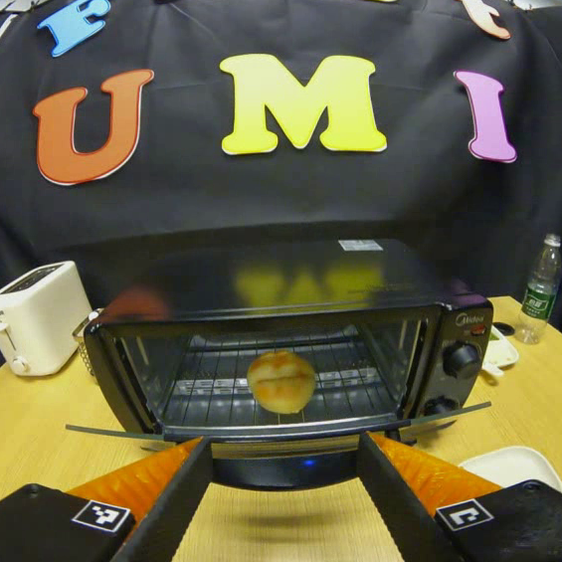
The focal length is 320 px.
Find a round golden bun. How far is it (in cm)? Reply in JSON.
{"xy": [281, 381], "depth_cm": 28.3}
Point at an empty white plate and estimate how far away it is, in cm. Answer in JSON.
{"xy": [512, 461], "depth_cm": 23.9}
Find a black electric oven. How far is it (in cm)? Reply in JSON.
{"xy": [292, 280], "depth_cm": 26.5}
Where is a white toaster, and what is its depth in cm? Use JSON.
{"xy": [39, 317], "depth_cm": 36.7}
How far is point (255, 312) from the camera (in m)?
0.21
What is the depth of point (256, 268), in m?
0.30
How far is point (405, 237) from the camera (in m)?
0.61
